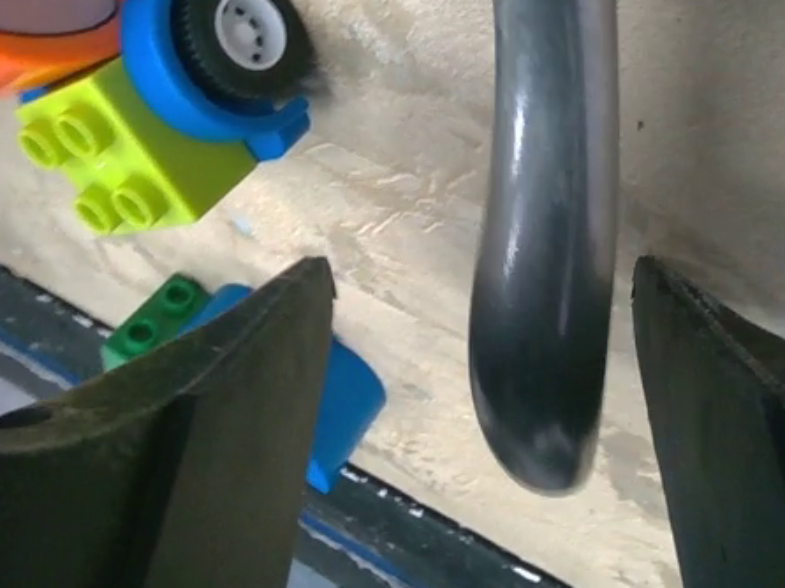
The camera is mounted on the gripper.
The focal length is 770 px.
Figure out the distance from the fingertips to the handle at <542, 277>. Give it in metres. My estimate: 0.050 metres.
